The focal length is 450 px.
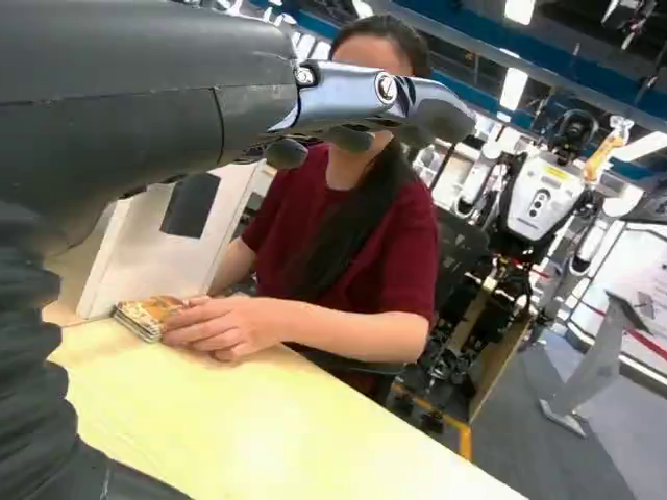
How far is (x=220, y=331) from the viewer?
1.601 feet

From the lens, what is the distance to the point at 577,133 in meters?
1.571

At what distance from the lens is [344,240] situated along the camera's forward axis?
2.263ft

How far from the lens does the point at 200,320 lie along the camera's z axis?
492 mm
